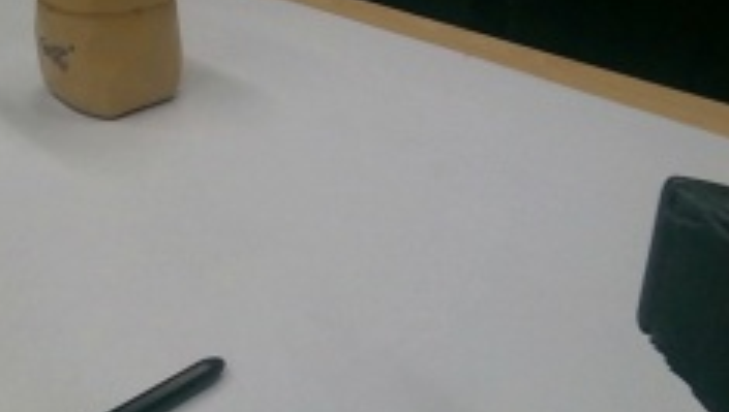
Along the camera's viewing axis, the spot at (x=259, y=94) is 38.1 cm out.
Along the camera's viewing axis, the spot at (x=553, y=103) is 40.1 cm out.
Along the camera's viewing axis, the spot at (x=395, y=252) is 26.9 cm out.
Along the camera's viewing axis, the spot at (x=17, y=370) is 19.5 cm out.
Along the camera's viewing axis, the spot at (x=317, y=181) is 30.7 cm out.
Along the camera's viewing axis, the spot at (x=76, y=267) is 23.7 cm out.
